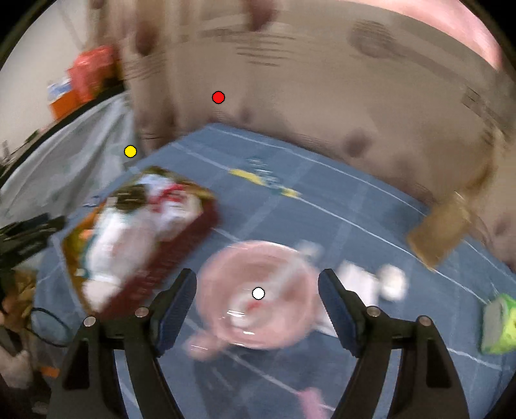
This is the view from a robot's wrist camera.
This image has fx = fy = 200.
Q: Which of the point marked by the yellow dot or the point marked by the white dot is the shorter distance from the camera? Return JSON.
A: {"estimate": "point marked by the white dot"}
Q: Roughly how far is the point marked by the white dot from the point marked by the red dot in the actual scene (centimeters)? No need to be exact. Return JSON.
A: {"estimate_cm": 53}
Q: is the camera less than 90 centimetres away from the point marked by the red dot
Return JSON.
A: {"estimate": true}
